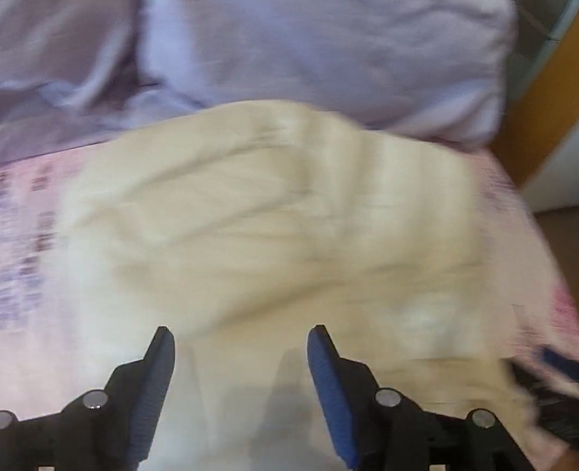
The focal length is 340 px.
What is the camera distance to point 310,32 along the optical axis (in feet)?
0.97

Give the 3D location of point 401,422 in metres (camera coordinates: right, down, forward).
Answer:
(0.029, 0.044, 0.069)

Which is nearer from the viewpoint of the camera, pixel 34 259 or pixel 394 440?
pixel 394 440

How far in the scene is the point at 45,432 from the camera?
5.5 centimetres

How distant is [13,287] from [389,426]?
28.8cm

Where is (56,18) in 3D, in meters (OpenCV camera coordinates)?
(-0.207, -0.212, 0.209)

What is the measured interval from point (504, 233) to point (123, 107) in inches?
21.39

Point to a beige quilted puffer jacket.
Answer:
[271, 234]

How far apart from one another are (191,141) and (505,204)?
0.51 metres

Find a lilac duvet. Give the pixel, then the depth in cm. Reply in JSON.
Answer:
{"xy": [189, 15], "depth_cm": 25.6}

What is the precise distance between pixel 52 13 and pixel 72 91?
95 mm

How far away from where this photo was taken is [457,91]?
42.3cm

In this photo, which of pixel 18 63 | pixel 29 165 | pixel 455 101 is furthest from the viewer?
pixel 455 101

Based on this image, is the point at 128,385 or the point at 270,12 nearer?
the point at 128,385

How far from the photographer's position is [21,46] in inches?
7.98

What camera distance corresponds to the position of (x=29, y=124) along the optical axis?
26.8 centimetres

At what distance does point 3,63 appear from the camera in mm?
200

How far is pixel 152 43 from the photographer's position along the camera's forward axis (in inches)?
10.87

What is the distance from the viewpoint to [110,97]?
1.055 ft
